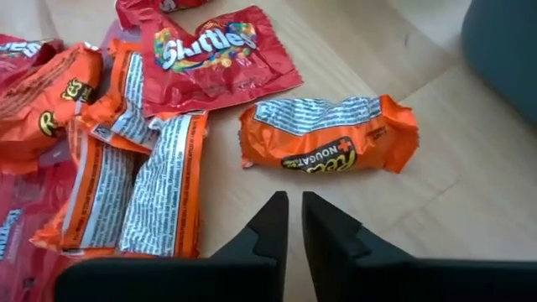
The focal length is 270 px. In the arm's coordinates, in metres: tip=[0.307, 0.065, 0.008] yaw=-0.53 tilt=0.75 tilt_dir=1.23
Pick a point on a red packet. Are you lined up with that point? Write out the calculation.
Red packet: pixel (210, 54)
Going straight down, the gripper lands at: (298, 205)
Error right in the image ≈ -0.042 m
Error up in the image ≈ 0.075 m
Image right, in the arm's axes = (cos(yaw), sin(yaw)) = (cos(-0.53), sin(-0.53)) = (0.863, -0.506)
Image up, in the arm's axes = (-sin(yaw), cos(yaw)) = (0.506, 0.863)
Move = error right × image right + error up × image up = -0.042 × (0.863, -0.506) + 0.075 × (0.506, 0.863) = (0.002, 0.086) m
Target = tip + move = (0.307, 0.065) + (0.002, 0.086) = (0.309, 0.151) m
Length of the move = √(0.002² + 0.086²) = 0.086 m
Lined up (within 0.02 m)? 0.086 ≥ 0.02, so no
